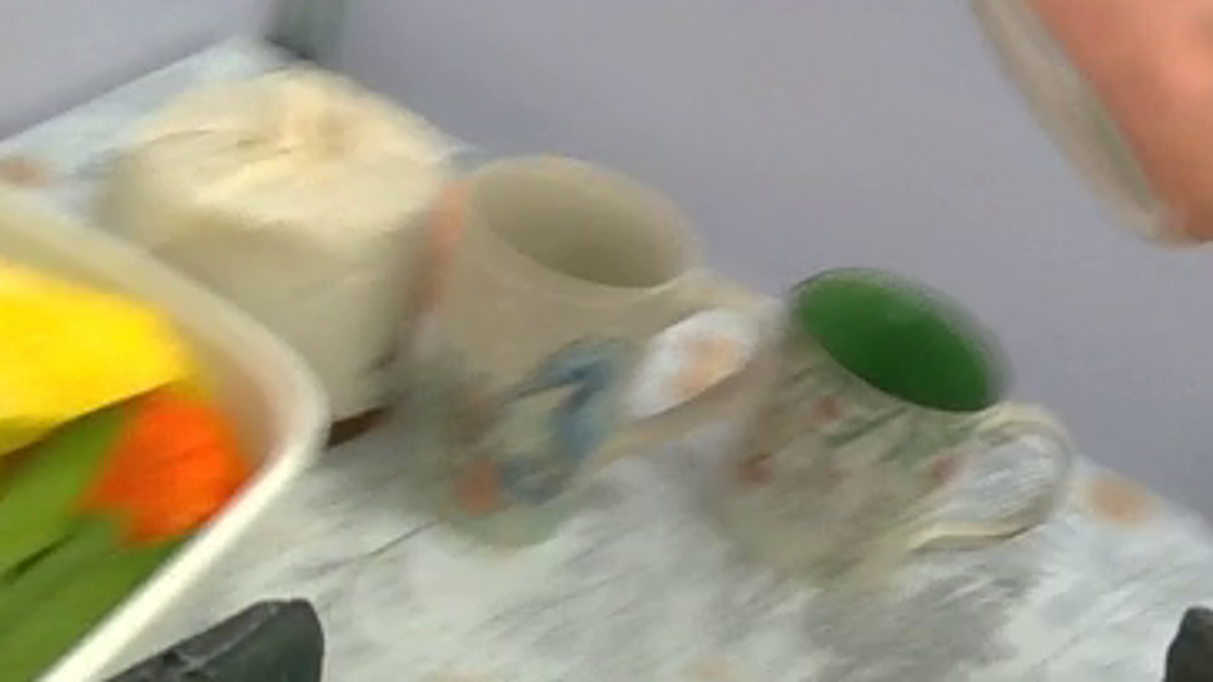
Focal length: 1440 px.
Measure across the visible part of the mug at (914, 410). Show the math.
Physical size ≈ 13.0 cm
Edges: (858, 579), (949, 306)
Size in pixels = √((949 − 858)² + (579 − 306)²) = 288 px
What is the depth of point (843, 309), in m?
0.64
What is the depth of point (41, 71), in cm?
71.3
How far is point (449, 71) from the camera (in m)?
0.90
